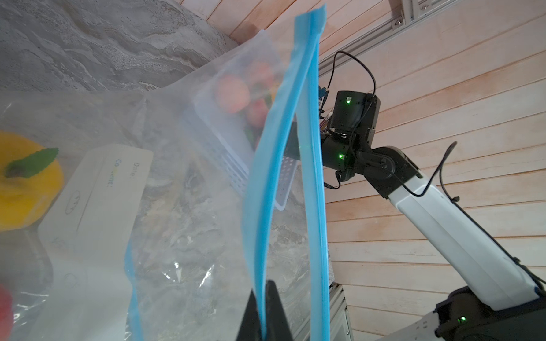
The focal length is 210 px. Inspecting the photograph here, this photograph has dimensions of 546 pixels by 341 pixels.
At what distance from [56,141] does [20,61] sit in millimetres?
89

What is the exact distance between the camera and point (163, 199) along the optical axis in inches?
12.16

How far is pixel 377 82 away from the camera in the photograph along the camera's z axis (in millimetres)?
647

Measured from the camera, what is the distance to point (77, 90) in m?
0.252

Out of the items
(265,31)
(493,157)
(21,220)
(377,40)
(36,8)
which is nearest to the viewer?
(21,220)

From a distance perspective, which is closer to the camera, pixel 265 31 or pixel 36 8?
pixel 36 8

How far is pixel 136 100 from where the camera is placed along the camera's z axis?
1.010ft

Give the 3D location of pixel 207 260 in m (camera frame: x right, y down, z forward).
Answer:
(-0.113, 0.144, 0.344)

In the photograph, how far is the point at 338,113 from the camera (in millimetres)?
341

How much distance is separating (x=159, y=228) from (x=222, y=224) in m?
0.115

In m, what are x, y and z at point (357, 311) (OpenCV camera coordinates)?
(0.284, 0.448, 0.703)

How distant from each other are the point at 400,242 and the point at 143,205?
679 millimetres

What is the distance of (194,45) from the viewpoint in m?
0.421

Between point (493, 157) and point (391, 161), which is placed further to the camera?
point (493, 157)

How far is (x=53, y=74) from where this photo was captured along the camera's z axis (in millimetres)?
237

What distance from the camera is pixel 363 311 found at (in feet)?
2.275

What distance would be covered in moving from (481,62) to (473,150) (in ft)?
0.657

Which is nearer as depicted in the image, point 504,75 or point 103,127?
point 103,127

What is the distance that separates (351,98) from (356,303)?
0.666m

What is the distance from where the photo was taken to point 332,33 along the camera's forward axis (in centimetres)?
59.7

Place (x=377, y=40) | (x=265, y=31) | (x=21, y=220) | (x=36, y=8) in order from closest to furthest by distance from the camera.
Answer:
(x=21, y=220)
(x=36, y=8)
(x=265, y=31)
(x=377, y=40)

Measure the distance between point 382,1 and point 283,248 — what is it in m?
0.631

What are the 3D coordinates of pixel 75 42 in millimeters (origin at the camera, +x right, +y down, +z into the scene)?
(-261, -158, 261)
